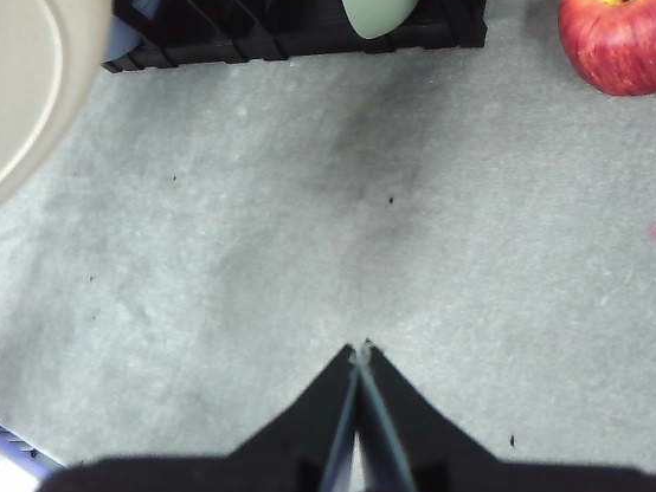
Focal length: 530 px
How far must you still advance to be level with the apple? (Unit: cm)
=> Looks like 15.5 centimetres.
Operator check: the apple left or right of TCP?
=> Right for the apple.
Using the camera on the wrist, should the hand be nudged up or down to point right at the apple?
=> The gripper should go up.
